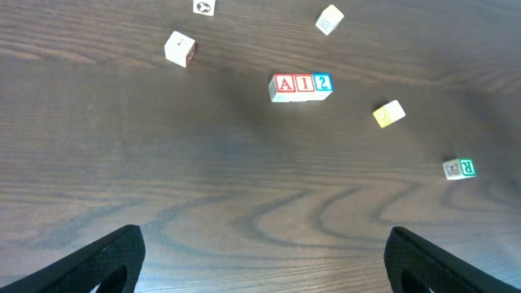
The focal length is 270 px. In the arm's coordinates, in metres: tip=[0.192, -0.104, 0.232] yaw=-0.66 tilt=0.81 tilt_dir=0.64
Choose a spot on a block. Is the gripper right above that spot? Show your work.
Block: at (180, 45)
Going straight down, the gripper lands at: (205, 235)
Offset right in the picture ≈ -0.054 m
Offset up in the picture ≈ 0.238 m
Picture right, in the arm's axes = (cos(yaw), sin(yaw)) = (cos(-0.66), sin(-0.66)) = (0.790, -0.613)
Picture up, in the arm's axes = (-sin(yaw), cos(yaw)) = (0.613, 0.790)
Move = offset right * picture right + offset up * picture up = -0.054 * (0.790, -0.613) + 0.238 * (0.613, 0.790) = (0.103, 0.221) m
New position = tip + move = (0.192, -0.104) + (0.103, 0.221) = (0.295, 0.117) m
Distance to move = sqrt(0.103^2 + 0.221^2) = 0.244 m
Lined up (within 0.02 m)? 0.244 >= 0.02, so no
